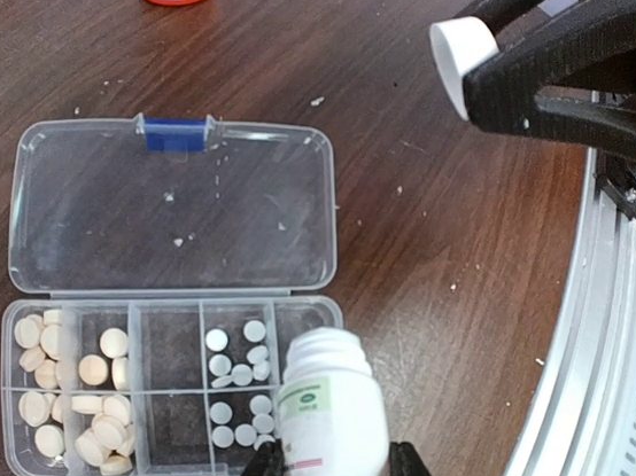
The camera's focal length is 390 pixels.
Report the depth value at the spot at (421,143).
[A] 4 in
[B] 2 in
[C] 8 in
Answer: C
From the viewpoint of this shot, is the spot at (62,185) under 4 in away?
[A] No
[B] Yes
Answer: A
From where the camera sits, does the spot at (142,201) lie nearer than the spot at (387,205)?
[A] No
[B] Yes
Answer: B
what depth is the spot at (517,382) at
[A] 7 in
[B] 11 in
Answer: A
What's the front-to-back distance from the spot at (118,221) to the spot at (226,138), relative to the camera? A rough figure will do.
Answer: 1 in
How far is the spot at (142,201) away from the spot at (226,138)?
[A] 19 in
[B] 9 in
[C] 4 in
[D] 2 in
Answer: D
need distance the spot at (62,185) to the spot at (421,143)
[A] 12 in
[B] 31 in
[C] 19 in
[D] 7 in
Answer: D
